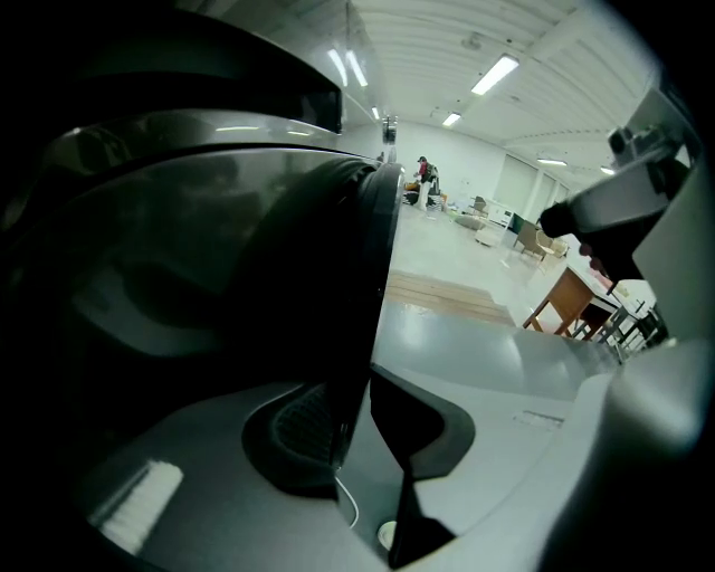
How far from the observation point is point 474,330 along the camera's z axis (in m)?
1.012

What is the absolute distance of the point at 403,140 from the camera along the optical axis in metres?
3.882

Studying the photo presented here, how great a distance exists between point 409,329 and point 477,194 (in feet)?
18.572

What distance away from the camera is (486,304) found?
1.282 metres

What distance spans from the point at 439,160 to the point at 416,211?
1.928m

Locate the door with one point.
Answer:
(268, 258)

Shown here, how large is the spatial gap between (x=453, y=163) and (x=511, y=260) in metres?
3.574

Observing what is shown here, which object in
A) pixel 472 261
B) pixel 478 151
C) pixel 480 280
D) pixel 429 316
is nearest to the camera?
pixel 429 316

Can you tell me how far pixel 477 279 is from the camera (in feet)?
5.600

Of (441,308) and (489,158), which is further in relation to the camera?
(489,158)

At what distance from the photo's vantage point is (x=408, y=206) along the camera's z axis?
183.51 inches

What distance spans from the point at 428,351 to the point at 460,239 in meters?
2.716

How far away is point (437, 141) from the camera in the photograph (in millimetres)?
3696

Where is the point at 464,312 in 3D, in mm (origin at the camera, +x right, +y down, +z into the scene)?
(823, 210, 1166)

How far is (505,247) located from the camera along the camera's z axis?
2873mm

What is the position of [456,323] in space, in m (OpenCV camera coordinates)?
(0.685, 0.266, 1.056)

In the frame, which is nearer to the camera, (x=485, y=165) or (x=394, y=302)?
(x=394, y=302)

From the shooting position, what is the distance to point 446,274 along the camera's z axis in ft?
5.658
